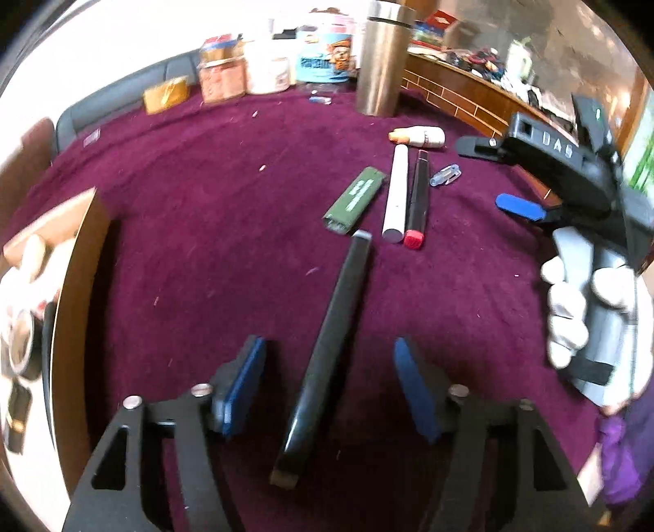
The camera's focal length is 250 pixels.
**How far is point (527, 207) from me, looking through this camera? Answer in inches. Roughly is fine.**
About 7 in.

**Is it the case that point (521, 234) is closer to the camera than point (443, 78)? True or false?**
True.

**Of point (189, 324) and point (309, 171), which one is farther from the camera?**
Point (309, 171).

